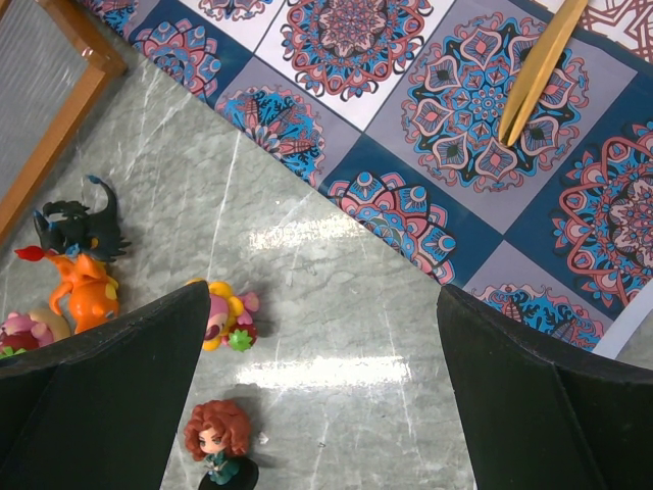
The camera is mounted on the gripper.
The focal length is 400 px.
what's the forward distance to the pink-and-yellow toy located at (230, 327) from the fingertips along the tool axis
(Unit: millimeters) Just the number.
58

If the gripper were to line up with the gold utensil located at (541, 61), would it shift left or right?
right

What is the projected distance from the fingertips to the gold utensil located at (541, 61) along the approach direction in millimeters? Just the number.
153

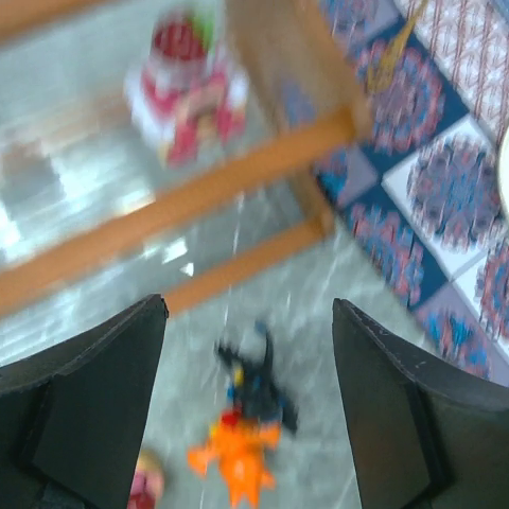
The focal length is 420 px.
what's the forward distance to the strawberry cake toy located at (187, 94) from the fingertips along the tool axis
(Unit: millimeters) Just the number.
78

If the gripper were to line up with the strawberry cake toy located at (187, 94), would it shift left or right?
left

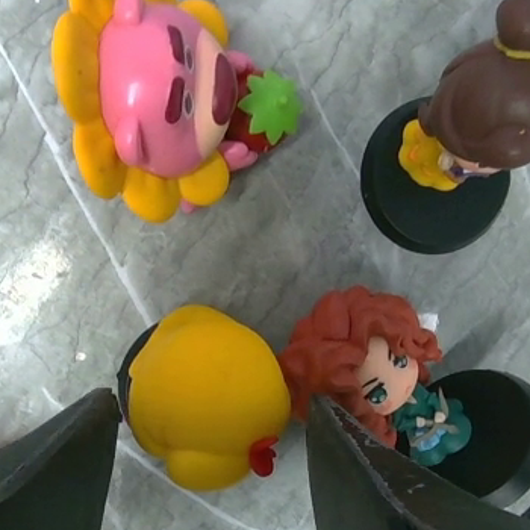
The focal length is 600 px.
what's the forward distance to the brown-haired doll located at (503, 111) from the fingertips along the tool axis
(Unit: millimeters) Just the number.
37

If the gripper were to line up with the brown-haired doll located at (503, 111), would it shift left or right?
right

